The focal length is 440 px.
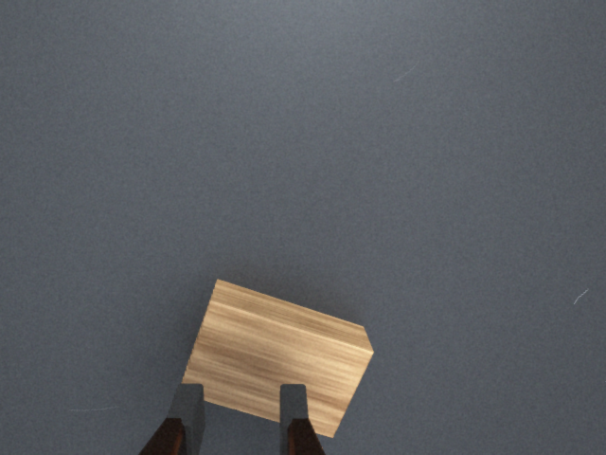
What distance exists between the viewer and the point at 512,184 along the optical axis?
15.0cm

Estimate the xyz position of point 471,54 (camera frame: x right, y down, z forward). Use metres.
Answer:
(0.051, -0.053, 0.138)

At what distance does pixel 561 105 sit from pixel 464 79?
0.03 metres

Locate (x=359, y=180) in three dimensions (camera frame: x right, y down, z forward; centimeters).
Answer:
(1.8, -1.5, 14.6)

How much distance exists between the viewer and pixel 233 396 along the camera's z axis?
0.476 feet

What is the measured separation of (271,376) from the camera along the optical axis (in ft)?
0.47

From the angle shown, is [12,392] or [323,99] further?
[12,392]

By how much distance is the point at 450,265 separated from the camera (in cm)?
15.7

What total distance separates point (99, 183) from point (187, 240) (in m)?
0.03

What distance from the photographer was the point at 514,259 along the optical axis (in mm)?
158

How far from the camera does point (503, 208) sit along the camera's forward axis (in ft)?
0.50

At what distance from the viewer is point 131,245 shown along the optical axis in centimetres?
14.7

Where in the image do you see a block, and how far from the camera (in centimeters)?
(275, 354), 14.2 centimeters

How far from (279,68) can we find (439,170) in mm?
61

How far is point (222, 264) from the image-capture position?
0.496ft

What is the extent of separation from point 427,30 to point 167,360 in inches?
5.56
